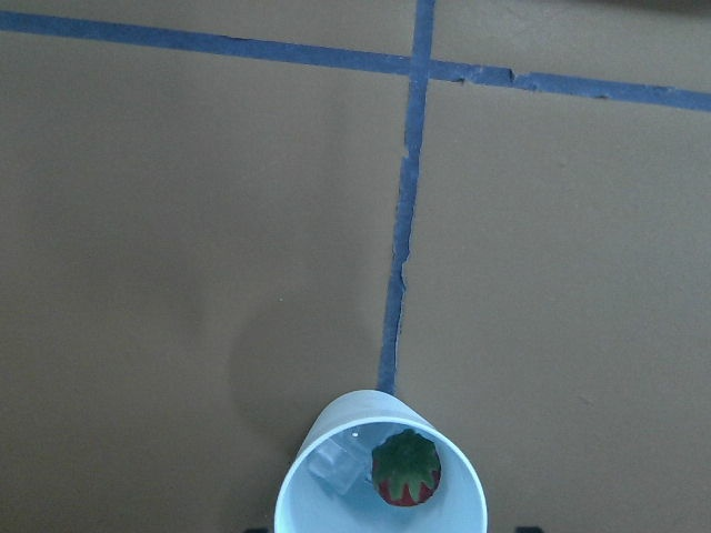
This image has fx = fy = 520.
line length pixel x=146, y=104 to pixel x=449, y=325 (meters): 0.193
pixel x=49, y=103 camera range (meters): 0.261
measured distance pixel x=560, y=63 to pixel x=237, y=272 (meters): 0.201
pixel x=449, y=325 depth (meters): 0.271
pixel x=237, y=272 observed depth (meters): 0.267
